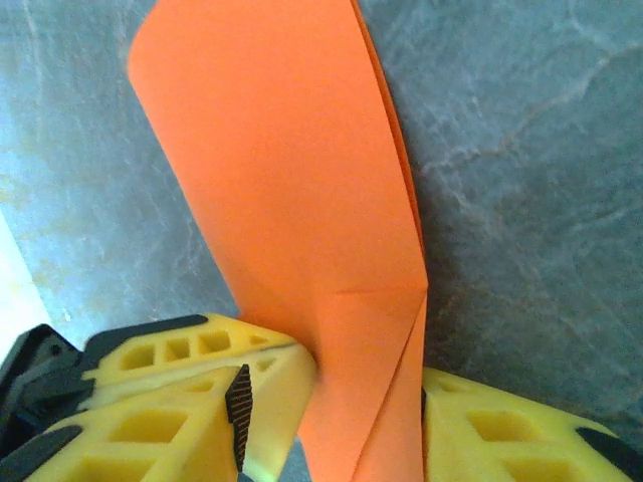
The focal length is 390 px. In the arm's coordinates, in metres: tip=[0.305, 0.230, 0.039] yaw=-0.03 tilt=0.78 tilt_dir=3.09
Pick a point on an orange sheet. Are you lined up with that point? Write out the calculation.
Orange sheet: pixel (264, 95)
Spot straight below the gripper: (375, 347)
Offset right in the picture ~ -0.041 m
Offset up in the picture ~ 0.062 m
Picture right, in the arm's axes = (cos(yaw), sin(yaw)) = (cos(-0.03), sin(-0.03)) = (1.000, -0.030)
Picture up, in the arm's axes = (-sin(yaw), cos(yaw)) = (0.030, 1.000)
Move = offset right * picture right + offset up * picture up = -0.041 * (1.000, -0.030) + 0.062 * (0.030, 1.000) = (-0.039, 0.063) m
Goal = tip + move = (0.305, 0.230) + (-0.039, 0.063) = (0.266, 0.293) m
Length of the move = sqrt((-0.039)**2 + 0.063**2) = 0.074 m
Lined up (within 0.02 m)? 0.074 >= 0.02, so no
